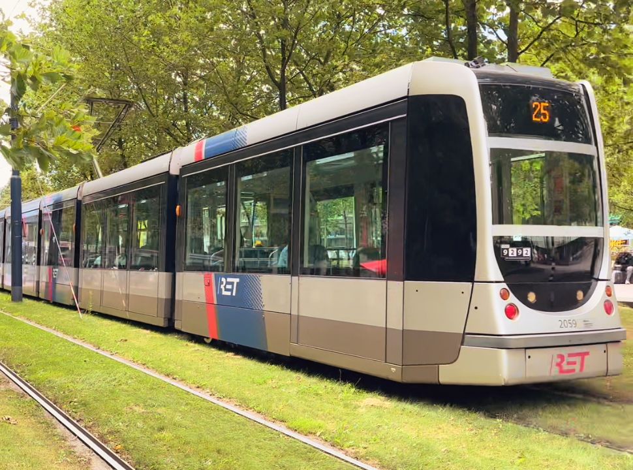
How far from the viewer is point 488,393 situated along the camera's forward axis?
6.81 m

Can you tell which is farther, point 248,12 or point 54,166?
point 248,12

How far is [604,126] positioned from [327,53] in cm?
706

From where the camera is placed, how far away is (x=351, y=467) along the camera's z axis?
14.6 feet

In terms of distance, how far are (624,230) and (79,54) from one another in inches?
889

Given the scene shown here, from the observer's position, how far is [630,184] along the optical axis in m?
23.2

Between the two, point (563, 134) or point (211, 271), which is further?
point (211, 271)

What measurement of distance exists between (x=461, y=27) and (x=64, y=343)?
32.6ft

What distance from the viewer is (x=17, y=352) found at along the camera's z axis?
31.4ft

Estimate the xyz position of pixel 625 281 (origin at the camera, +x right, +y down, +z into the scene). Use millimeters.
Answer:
(12290, 1856, 26109)

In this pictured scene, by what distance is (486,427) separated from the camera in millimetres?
5430

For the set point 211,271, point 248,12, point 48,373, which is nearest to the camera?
point 48,373

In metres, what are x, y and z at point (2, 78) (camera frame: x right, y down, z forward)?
(-2.87, -1.43, 6.00)

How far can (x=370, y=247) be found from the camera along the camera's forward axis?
6.66 metres

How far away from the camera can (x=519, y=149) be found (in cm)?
618

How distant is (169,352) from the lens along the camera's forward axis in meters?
9.57

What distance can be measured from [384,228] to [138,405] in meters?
2.91

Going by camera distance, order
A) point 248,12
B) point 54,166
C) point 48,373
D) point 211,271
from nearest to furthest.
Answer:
point 54,166
point 48,373
point 211,271
point 248,12

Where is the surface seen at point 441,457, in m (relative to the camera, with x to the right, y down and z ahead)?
(0.88, 1.56, 4.61)

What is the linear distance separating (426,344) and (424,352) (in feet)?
0.25

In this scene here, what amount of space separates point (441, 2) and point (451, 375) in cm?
899

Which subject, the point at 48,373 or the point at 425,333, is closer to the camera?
the point at 425,333

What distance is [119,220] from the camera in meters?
13.6
